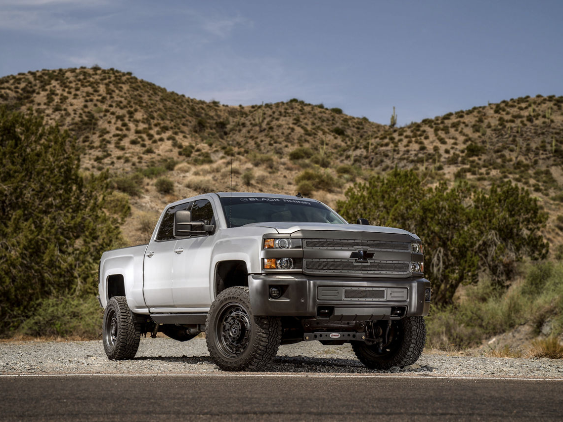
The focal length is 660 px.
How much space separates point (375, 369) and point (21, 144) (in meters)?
15.7

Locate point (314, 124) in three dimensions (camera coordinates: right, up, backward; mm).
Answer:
(3751, 9985, -76218)

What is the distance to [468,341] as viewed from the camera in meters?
19.6

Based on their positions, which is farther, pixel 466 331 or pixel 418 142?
pixel 418 142

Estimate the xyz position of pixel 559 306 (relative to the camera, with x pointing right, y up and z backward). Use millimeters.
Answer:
(7565, -2587, -18144)

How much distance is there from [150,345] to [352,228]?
28.5ft

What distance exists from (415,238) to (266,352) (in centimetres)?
243

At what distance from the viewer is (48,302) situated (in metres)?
18.4

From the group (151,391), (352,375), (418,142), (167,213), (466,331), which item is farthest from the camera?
(418,142)

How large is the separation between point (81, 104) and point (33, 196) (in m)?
44.6

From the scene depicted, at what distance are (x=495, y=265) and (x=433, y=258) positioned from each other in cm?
289

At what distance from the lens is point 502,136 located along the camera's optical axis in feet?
197

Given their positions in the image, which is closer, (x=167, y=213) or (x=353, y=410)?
(x=353, y=410)

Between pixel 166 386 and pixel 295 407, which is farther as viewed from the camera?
pixel 166 386

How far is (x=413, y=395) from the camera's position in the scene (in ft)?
19.5

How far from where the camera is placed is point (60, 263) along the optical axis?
19.7 meters

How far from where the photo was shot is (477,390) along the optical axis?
248 inches

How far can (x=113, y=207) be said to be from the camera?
30.5 meters

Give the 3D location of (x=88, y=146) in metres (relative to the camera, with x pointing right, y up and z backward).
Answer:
(-15.93, 5.36, -54.21)

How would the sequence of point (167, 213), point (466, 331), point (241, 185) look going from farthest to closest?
point (241, 185)
point (466, 331)
point (167, 213)

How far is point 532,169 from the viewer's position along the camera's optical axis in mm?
54086

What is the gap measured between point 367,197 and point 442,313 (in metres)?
6.40

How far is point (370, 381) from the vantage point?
6.85m
